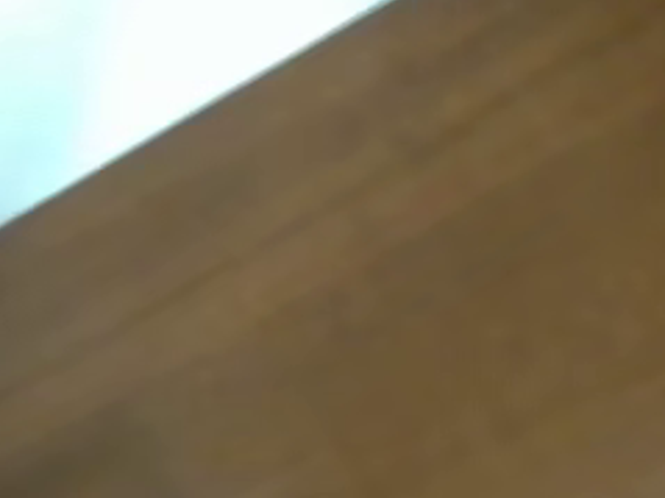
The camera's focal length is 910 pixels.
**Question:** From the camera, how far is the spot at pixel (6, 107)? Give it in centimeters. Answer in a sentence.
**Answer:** Looking through the camera, the spot at pixel (6, 107) is about 54.0 centimetres away.

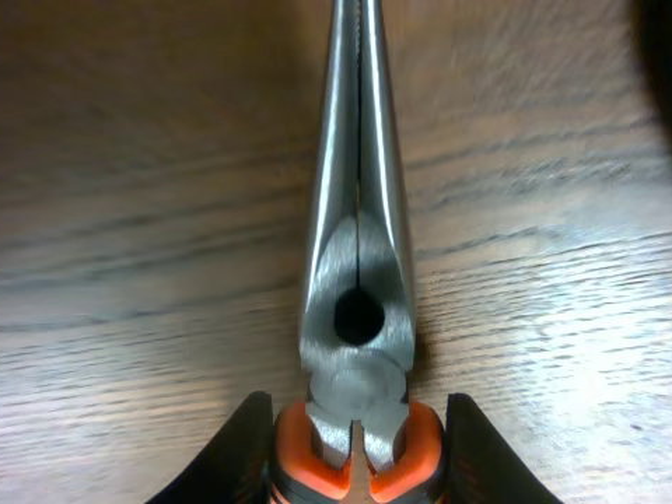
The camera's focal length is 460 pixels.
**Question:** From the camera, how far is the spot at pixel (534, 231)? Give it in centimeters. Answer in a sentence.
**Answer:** Looking through the camera, the spot at pixel (534, 231) is about 8.7 centimetres away.

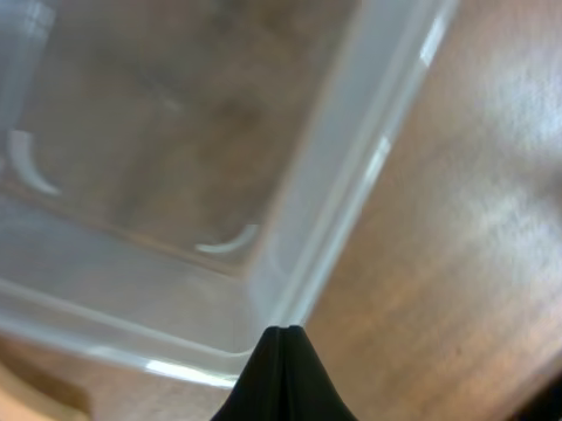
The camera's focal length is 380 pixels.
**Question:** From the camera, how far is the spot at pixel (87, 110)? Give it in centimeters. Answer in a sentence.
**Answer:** Looking through the camera, the spot at pixel (87, 110) is about 22.6 centimetres away.

